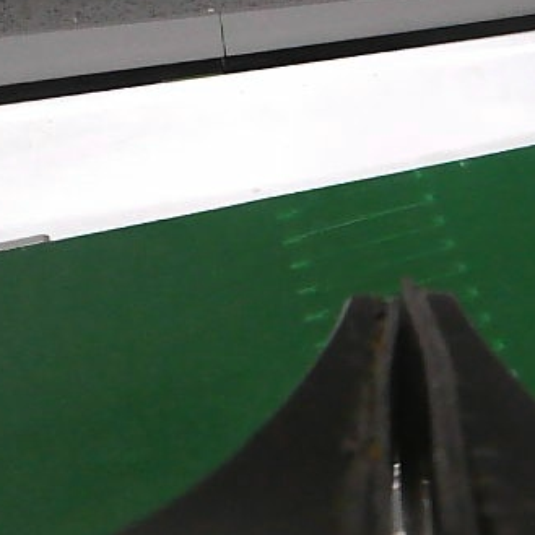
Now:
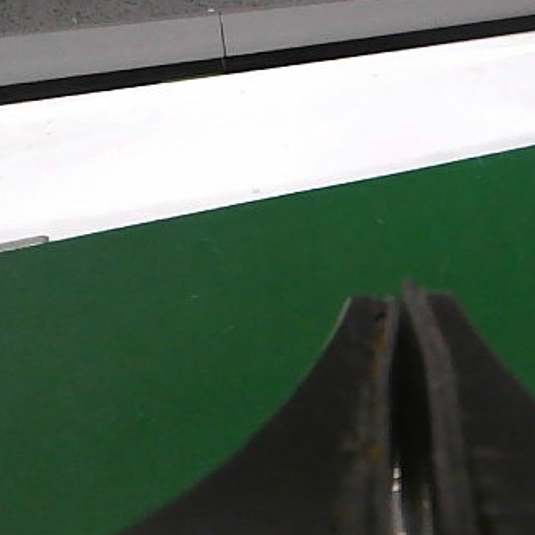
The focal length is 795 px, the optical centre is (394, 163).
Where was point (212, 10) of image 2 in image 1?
[211, 10]
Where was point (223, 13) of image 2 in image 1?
[223, 13]
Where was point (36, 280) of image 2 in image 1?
[36, 279]
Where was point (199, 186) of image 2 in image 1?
[199, 185]
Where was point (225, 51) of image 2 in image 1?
[224, 50]
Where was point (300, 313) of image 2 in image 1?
[299, 311]
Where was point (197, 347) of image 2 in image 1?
[197, 345]
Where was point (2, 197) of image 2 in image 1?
[2, 197]
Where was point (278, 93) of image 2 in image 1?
[278, 93]
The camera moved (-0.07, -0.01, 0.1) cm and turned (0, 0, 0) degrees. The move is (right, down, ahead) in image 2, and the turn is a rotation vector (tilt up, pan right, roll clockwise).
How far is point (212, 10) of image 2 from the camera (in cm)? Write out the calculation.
In image 1: (211, 10)
Lens distortion: small
Corrected for the turn = (211, 10) rotated by (0, 0, 0) degrees = (211, 10)
Parallax in x = 211 − 212 = -1 px, too small to triangulate
Depth ≈ 52.8 cm
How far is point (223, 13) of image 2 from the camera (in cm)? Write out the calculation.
In image 1: (223, 13)
Lens distortion: small
Corrected for the turn = (223, 13) rotated by (0, 0, 0) degrees = (223, 13)
Parallax in x = 223 − 223 = 0 px, too small to triangulate
Depth ≈ 53.9 cm
